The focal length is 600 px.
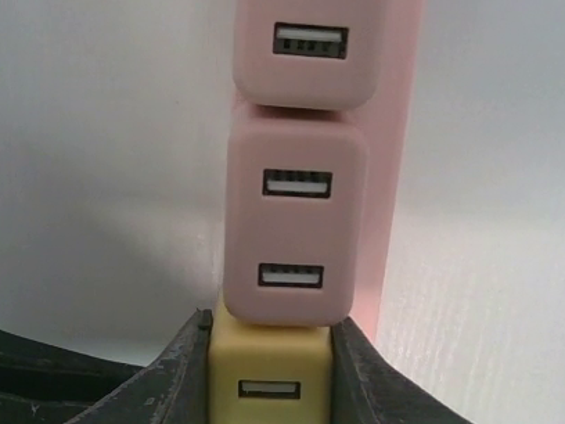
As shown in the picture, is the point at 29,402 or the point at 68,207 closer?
the point at 29,402

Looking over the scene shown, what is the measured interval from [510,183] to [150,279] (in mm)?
114

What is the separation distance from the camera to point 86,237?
0.588 ft

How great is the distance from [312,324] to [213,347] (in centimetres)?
2.0

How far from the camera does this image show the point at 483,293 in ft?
0.633

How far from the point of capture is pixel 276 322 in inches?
4.46

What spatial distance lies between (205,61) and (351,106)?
0.248 ft

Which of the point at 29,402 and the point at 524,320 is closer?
the point at 29,402

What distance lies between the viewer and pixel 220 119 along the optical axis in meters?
0.171

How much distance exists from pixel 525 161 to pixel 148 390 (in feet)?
0.446

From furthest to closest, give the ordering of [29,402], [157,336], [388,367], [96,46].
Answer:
[157,336] → [96,46] → [29,402] → [388,367]

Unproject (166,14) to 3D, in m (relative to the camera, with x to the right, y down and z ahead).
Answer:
(-0.031, -0.052, 0.163)

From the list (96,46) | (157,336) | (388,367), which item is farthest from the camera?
(157,336)

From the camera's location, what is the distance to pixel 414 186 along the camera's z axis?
7.12 inches

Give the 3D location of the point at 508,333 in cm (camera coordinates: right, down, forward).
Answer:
(7.6, 4.1, 19.8)

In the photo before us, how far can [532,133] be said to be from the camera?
0.585 feet

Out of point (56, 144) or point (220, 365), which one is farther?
point (56, 144)

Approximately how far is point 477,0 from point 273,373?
116 millimetres

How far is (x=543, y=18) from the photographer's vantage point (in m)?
0.169

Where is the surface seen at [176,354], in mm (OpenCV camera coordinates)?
(-20, 27, 110)

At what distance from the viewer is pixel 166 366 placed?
10.3 cm

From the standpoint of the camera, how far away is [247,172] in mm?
104

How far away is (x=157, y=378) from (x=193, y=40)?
100 millimetres
